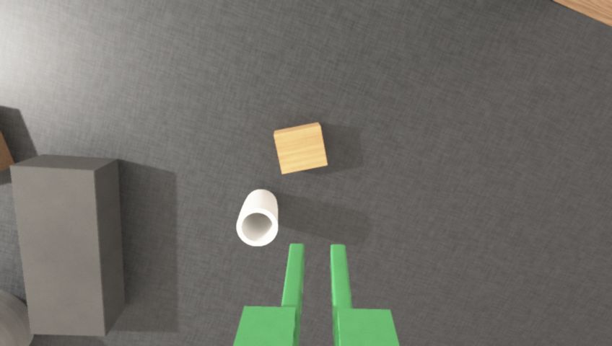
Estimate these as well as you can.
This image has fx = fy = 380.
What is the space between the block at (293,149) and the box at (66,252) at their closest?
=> 15.4 cm
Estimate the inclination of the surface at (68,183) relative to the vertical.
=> 90°
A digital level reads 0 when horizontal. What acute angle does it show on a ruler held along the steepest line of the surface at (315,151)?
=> 0°
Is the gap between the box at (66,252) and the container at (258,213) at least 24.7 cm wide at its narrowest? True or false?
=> false
